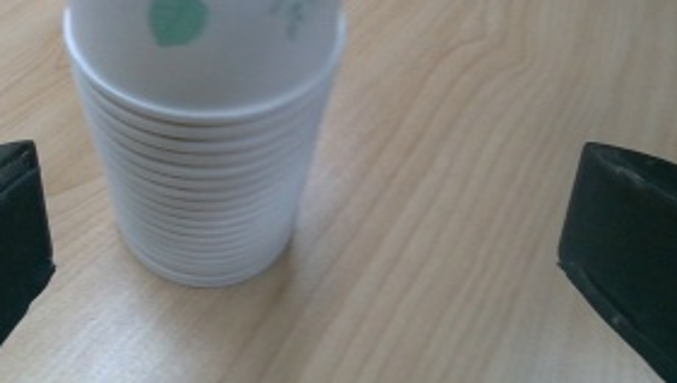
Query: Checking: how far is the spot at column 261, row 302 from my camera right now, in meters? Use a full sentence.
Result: The z-distance from the camera to the spot at column 261, row 302 is 0.195 m.
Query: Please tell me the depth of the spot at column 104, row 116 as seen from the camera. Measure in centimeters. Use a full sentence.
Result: The spot at column 104, row 116 is at a depth of 12.3 cm.
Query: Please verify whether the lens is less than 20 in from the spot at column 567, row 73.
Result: Yes.
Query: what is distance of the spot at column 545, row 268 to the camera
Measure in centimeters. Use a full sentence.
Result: Relative to the camera, the spot at column 545, row 268 sits at a depth of 22.9 cm.
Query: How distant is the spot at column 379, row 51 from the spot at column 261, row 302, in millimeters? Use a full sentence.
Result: The distance of the spot at column 261, row 302 from the spot at column 379, row 51 is about 155 mm.
